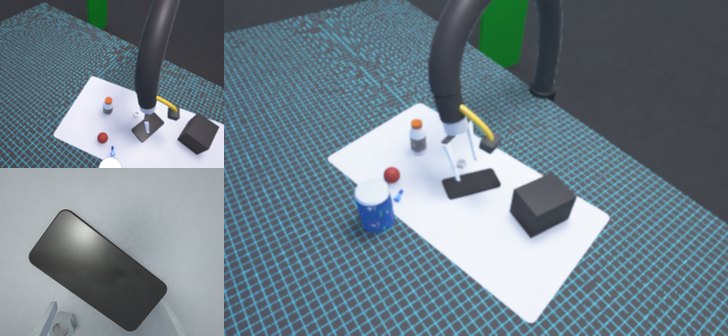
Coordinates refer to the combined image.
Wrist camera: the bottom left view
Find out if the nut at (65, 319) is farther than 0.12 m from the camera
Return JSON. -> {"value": true}
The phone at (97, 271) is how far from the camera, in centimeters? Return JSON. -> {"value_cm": 15.3}
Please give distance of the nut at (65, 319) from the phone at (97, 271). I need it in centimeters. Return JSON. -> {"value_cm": 6.1}
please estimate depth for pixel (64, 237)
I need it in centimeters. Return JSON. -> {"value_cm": 14.8}
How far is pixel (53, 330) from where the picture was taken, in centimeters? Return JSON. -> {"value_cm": 15.6}
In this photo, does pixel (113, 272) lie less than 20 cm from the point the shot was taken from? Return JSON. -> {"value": true}
